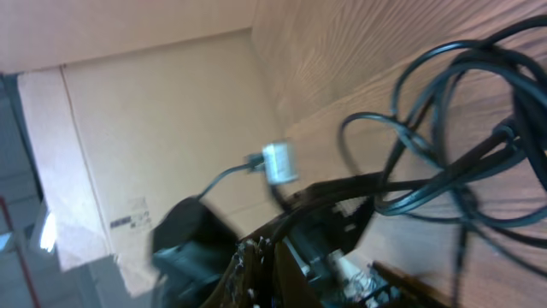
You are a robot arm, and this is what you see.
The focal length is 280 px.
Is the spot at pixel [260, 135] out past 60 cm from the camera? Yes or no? Yes
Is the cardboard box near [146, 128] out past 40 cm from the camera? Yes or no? Yes
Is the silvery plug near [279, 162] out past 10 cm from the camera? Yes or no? Yes
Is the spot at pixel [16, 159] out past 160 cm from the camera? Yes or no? Yes
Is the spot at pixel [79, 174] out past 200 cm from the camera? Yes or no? No
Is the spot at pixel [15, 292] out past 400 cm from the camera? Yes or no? No
